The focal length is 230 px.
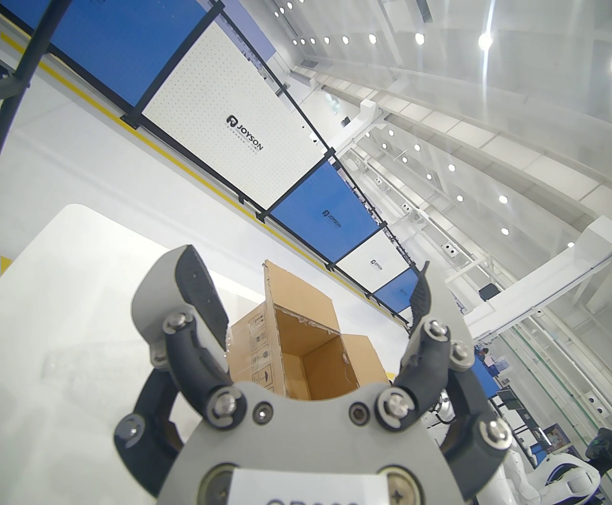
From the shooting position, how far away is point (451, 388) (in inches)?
3.17

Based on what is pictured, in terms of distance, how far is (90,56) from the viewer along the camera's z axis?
152.5 cm

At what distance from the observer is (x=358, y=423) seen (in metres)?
0.061

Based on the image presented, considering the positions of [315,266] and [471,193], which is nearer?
[315,266]

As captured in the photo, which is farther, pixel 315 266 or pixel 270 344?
pixel 315 266

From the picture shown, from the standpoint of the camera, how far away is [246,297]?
28.05 inches

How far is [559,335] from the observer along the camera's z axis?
5.223m

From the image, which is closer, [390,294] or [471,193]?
[390,294]

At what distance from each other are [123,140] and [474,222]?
26.758 ft

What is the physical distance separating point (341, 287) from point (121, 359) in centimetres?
343.9

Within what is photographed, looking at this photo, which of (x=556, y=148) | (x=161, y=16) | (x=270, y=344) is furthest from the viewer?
(x=556, y=148)

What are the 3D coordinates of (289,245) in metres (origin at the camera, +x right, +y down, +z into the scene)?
(-0.288, -0.096, 3.042)

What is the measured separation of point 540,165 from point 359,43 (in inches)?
220.96

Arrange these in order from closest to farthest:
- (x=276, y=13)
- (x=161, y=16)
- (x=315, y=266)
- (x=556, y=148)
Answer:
(x=161, y=16), (x=315, y=266), (x=556, y=148), (x=276, y=13)

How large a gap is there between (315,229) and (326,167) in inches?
34.41

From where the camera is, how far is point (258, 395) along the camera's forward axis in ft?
0.212

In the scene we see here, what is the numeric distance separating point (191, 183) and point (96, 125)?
0.761 meters

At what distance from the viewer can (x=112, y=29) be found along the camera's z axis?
146.7cm

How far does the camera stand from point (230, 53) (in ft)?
5.759

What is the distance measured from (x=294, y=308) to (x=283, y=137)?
219.4 centimetres

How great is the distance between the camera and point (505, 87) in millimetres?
4234

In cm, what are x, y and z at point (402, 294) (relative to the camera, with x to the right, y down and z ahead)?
(184.9, 84.9, 464.2)

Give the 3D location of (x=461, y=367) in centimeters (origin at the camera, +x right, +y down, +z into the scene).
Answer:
(5.2, 4.0, 7.8)
